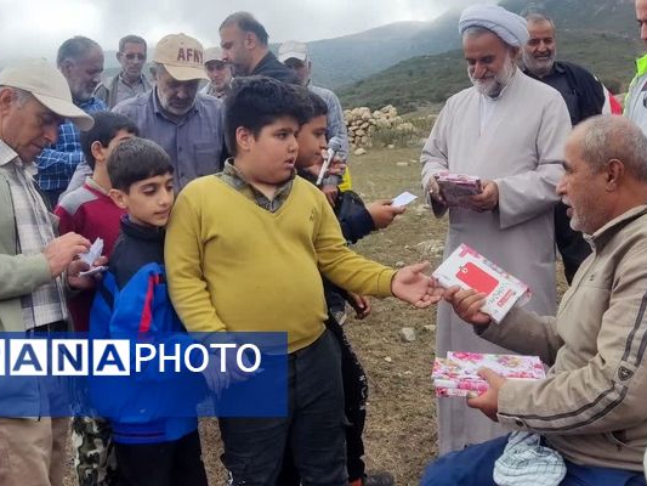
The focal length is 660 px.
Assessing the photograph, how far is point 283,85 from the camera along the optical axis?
8.50 ft

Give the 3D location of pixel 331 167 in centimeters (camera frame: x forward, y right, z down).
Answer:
(341, 4, -39)

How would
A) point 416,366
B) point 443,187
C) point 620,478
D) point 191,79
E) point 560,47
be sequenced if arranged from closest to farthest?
point 620,478 → point 443,187 → point 191,79 → point 416,366 → point 560,47

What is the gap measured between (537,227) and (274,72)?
6.71 feet

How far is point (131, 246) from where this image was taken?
2447mm

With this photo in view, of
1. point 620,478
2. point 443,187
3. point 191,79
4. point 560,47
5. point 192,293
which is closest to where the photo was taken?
point 620,478

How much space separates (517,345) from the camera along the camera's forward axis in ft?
8.45

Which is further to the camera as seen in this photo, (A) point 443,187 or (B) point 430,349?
(B) point 430,349

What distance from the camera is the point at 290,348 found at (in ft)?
8.30

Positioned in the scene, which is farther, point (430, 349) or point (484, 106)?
point (430, 349)

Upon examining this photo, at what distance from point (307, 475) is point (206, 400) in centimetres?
51

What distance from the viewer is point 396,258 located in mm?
7642

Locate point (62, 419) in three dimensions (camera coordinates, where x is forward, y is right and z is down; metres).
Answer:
(2.83, -1.12, 0.76)

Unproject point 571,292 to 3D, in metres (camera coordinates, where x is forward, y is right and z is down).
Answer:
(2.28, 0.84, 0.17)

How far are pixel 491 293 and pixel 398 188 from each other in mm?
8964

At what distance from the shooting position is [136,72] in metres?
5.97

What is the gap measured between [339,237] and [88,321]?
1.10m

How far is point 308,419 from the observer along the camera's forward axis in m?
2.61

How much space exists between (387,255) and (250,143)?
5358mm

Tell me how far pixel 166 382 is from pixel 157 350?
0.13m

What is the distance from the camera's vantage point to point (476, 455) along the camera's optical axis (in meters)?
2.33

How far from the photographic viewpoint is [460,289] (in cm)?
260
